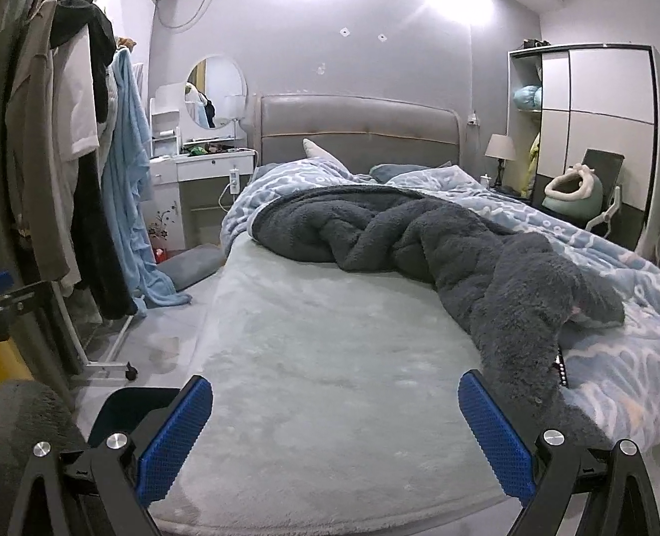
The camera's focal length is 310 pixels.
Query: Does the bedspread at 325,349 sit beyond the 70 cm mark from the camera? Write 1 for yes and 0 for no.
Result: 0
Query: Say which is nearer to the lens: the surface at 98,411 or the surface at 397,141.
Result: The surface at 98,411.
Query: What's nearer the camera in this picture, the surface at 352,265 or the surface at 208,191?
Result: The surface at 352,265.
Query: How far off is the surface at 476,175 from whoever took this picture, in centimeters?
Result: Roughly 231 cm.
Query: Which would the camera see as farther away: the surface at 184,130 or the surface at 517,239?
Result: The surface at 184,130.
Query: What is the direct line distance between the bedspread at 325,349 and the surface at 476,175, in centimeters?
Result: Roughly 243 cm.
